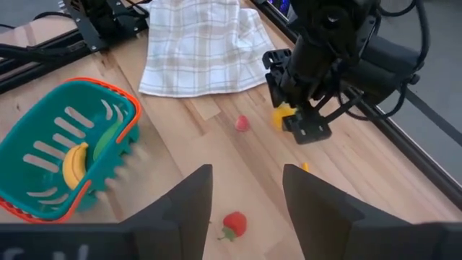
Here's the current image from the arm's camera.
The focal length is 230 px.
**Viewing this image upside down (turned, not mirrored), which side of the red strawberry at column 234, row 220 is the banana at column 74, row 170 on, right or left? Format: JSON**
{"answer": "right"}

**If the image is rotated 180 degrees, which side of the banana at column 74, row 170 does the red strawberry at column 234, row 220 end up on: left or right? Format: JSON**
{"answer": "left"}

